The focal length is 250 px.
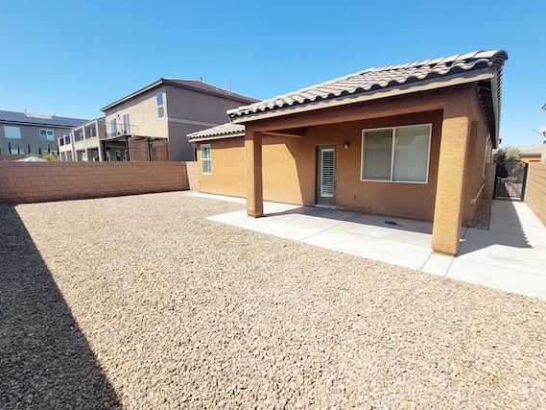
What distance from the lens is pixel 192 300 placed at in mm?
3375

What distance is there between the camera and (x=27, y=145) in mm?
38768

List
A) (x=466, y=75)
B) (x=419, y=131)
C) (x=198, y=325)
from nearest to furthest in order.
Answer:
(x=198, y=325) < (x=466, y=75) < (x=419, y=131)

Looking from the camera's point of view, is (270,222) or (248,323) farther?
(270,222)

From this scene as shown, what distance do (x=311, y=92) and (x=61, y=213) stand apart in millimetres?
9524

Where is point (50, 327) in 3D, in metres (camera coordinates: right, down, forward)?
(-2.41, 1.33, 2.86)

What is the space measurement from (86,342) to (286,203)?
8.63 m

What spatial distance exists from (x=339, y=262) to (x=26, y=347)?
4071 millimetres

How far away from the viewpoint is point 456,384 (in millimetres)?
1945

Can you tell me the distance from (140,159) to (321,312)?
22.1 meters

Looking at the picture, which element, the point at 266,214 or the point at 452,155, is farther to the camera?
the point at 266,214

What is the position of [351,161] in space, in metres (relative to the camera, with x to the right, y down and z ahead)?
(2.71, -1.48, 8.29)

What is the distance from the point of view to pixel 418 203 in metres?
7.14

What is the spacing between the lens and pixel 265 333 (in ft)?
8.71

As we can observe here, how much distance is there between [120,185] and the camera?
46.6 ft

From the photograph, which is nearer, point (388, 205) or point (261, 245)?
point (261, 245)

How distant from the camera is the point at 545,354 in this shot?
2.20 meters

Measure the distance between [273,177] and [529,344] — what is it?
931cm

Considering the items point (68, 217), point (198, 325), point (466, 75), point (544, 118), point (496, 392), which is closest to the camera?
point (496, 392)

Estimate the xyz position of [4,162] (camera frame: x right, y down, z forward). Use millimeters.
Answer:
(-11194, -1788, 10890)

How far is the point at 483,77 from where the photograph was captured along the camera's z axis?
365 centimetres

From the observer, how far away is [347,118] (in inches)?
223

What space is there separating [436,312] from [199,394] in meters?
2.70
